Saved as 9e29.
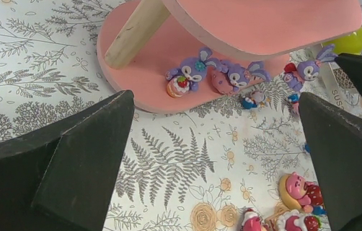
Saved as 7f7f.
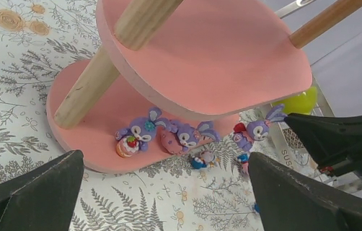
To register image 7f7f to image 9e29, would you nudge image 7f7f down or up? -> up
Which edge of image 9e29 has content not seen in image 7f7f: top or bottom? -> bottom
